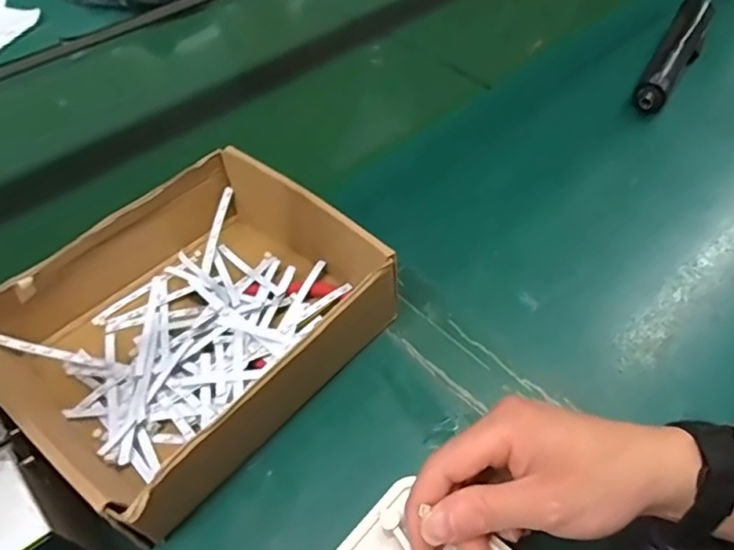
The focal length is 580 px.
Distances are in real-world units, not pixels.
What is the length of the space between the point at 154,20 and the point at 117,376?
52.2cm

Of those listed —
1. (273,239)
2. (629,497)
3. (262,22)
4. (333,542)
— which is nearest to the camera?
(629,497)

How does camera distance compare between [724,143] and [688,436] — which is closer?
[688,436]

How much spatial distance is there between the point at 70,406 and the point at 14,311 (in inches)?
2.72

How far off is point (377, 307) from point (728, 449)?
24.9cm

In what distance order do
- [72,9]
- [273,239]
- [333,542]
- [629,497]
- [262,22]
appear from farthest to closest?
[262,22] > [72,9] > [273,239] > [333,542] > [629,497]

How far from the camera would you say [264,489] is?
0.363 metres

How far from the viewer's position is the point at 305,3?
944 millimetres

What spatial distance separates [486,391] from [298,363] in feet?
0.426

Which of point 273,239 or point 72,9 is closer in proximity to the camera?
point 273,239

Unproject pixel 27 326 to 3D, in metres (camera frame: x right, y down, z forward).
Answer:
(-0.215, 0.035, 0.415)

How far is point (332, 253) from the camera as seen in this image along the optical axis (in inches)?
17.32

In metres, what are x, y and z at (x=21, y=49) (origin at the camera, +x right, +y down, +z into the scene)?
(-0.367, -0.244, 0.713)

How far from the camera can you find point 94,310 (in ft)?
1.476

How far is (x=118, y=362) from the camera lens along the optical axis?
417mm

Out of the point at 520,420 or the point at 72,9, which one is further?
the point at 72,9

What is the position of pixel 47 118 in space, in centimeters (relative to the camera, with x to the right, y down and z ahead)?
(-31.1, -15.5, 64.6)

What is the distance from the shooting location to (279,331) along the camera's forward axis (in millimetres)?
412

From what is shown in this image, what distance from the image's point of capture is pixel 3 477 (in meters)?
0.301

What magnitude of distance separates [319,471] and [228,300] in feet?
0.452

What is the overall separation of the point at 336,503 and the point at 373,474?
0.028 m

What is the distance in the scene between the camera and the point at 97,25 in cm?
73.9

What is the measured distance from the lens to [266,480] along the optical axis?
367mm
